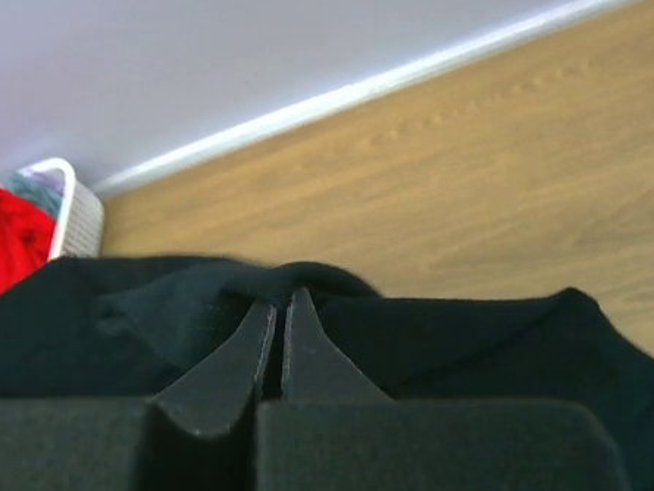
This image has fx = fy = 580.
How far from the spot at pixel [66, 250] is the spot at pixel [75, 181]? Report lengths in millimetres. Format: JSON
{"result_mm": 103}
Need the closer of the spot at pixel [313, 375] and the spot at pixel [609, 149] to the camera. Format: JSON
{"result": "spot at pixel [313, 375]"}
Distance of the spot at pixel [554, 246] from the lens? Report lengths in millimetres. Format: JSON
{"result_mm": 515}
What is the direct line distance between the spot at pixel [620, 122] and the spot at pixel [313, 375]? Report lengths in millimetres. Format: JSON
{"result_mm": 531}
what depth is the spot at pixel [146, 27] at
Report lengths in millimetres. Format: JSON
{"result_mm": 622}
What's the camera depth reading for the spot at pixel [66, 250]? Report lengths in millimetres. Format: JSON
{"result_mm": 764}
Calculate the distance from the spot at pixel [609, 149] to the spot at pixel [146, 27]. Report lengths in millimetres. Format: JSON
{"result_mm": 491}
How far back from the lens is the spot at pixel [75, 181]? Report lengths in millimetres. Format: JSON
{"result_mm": 798}
